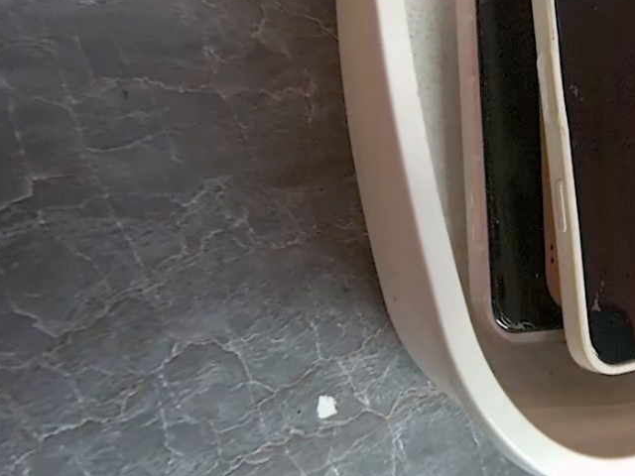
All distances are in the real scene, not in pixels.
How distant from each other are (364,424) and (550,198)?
0.099 m

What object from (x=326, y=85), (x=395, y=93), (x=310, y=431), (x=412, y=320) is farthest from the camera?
(x=326, y=85)

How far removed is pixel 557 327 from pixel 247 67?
14.0cm

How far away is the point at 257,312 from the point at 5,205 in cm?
7.3

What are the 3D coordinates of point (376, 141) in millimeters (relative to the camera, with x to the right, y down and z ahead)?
(18, -26, 193)

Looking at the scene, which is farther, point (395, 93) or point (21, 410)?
point (21, 410)

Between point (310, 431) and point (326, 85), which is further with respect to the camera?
point (326, 85)

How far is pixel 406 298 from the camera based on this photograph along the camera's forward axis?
0.199 meters

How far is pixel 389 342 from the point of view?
24.5cm

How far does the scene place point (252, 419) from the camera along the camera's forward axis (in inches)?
8.93

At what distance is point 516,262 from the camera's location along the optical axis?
23.8cm

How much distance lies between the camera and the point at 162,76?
0.767 ft

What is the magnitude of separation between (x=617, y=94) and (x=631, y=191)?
35 millimetres

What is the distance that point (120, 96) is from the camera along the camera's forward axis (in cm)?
22.9

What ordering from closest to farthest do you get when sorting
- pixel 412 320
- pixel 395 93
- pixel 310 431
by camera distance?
pixel 395 93 < pixel 412 320 < pixel 310 431

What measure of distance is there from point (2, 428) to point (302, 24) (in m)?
0.146

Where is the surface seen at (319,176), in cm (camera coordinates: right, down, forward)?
(0.3, -2.1, 24.6)

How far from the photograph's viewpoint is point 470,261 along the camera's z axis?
0.791 ft

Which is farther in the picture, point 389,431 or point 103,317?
point 389,431

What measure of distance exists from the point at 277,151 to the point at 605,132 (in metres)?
0.118

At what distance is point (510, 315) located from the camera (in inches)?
9.23

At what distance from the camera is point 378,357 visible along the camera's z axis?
24.4cm

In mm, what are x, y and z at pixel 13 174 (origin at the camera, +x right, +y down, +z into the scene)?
(-79, -18, 216)
